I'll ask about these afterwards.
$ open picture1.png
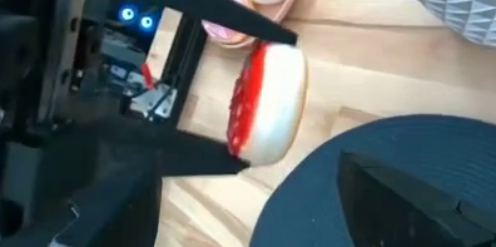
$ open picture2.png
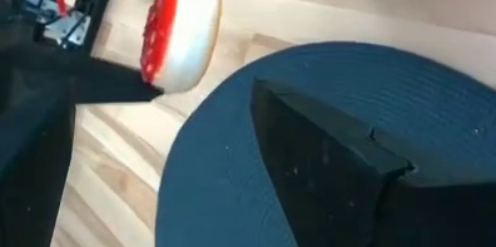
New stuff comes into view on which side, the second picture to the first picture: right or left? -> Left
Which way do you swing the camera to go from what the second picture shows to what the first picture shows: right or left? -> Left
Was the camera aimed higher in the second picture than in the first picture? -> No
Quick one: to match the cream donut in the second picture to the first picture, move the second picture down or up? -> Down
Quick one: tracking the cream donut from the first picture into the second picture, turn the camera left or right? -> Left
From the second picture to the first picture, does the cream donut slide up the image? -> No
